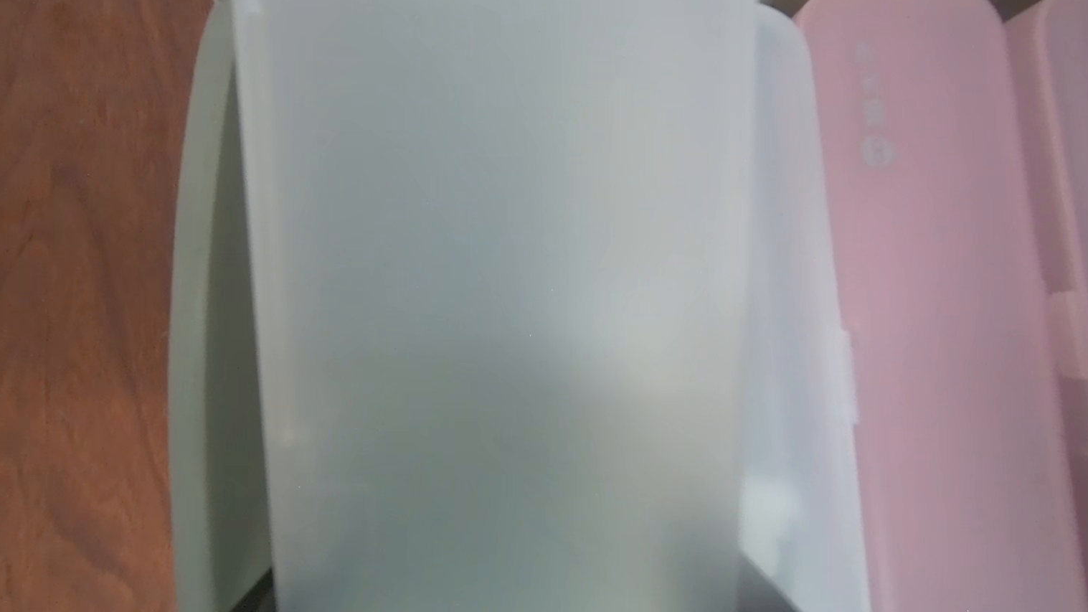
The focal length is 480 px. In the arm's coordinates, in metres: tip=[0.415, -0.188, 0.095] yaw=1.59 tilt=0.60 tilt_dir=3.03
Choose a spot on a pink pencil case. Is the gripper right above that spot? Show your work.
Pink pencil case: pixel (975, 571)
Going straight down, the gripper lands at: (495, 451)
Offset right in the picture: about 0.145 m
Offset up in the picture: about -0.030 m
Picture right, in the arm's axes = (cos(yaw), sin(yaw)) = (cos(1.59), sin(1.59)) = (-0.019, 1.000)
Picture up, in the arm's axes = (-sin(yaw), cos(yaw)) = (-1.000, -0.019)
Move = offset right * picture right + offset up * picture up = 0.145 * (-0.019, 1.000) + (-0.030) * (-1.000, -0.019) = (0.027, 0.146) m
New position = tip + move = (0.415, -0.188) + (0.027, 0.146) = (0.442, -0.042) m
Length of the move = sqrt(0.027^2 + 0.146^2) = 0.148 m
Lined up (within 0.02 m)? 0.148 >= 0.02, so no
